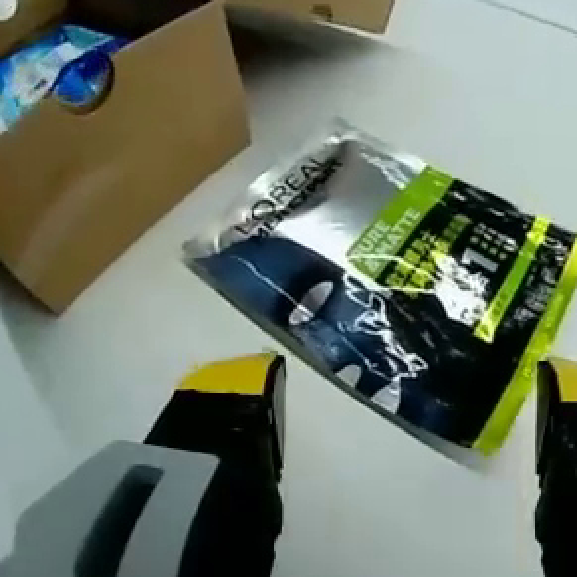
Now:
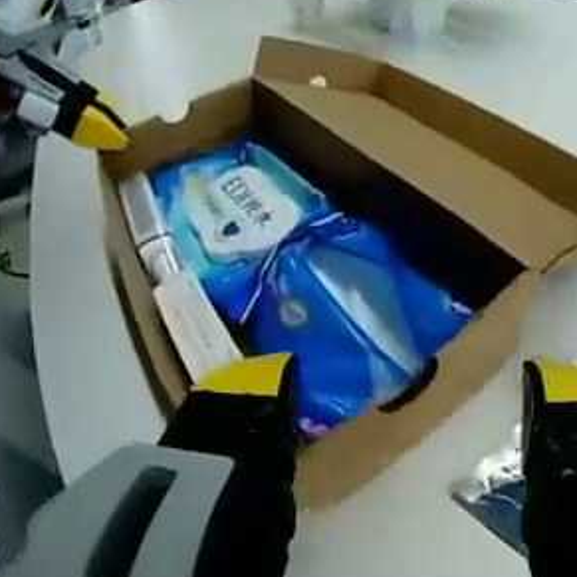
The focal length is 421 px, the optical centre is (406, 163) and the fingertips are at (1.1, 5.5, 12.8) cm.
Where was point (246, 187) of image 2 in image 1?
[59, 56]
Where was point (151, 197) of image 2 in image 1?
out of view
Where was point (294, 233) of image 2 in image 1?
[79, 57]
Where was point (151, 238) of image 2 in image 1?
out of view
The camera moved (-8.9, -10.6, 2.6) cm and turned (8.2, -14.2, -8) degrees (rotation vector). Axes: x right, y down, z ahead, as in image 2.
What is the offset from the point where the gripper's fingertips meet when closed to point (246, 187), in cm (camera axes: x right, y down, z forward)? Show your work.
Same point in image 1: (59, 56)
Lens distortion: too large to triangulate
Depth ≈ 31.5 cm
Right of the camera ≈ -12.6 cm
Down from the camera ≈ 1.9 cm
From the fingertips = (right, down, depth) − fingertips = (-12.6, 1.9, 31.5) − (1.1, 5.5, 12.8) = (-13.7, -3.6, 18.7) cm
Between the fingers? no
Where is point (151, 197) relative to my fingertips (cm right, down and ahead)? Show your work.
Same point in image 1: out of view, so can't triangulate
Depth ≈ 27.6 cm
Right of the camera ≈ -19.3 cm
Down from the camera ≈ 2.5 cm
From the fingertips = (right, down, depth) − fingertips = (-19.3, 2.5, 27.6) − (1.1, 5.5, 12.8) = (-20.4, -3.0, 14.8) cm
Between the fingers? no
